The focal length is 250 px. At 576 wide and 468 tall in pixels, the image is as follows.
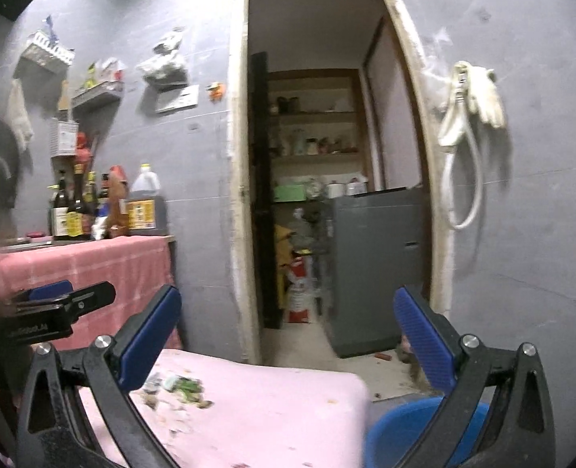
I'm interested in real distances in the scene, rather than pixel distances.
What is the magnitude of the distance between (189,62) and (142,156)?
1.336 feet

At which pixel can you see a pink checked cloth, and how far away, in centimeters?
[87,275], 36.9 centimeters

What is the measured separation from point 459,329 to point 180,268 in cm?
105.8

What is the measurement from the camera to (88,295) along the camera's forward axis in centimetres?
12.8

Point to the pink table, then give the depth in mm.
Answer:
[289,425], 260 mm

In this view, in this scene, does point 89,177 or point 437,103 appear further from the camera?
point 89,177

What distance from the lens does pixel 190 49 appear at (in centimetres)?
72.1

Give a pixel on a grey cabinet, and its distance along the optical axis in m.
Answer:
[374, 267], 1.115 m

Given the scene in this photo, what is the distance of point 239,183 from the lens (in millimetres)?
768

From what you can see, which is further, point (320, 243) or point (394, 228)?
point (320, 243)

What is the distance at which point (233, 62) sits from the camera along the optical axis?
0.73 m

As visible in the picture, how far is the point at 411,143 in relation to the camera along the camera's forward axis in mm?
1199

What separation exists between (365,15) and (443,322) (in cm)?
188.0

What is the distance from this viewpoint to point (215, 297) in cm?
79.5

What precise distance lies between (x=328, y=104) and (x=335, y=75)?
289 mm

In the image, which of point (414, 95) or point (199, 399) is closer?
point (199, 399)

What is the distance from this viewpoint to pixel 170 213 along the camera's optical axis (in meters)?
0.78

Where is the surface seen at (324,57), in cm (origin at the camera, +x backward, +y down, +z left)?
(-175.2, -152.5, -33.1)

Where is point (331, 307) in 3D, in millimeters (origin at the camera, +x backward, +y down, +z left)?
(-1260, 387, -230)

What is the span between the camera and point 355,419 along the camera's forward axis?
0.26 meters

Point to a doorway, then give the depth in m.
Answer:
(317, 162), 2.000 m

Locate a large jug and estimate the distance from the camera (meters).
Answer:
(148,207), 0.696 meters

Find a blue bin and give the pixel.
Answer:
[410,433]
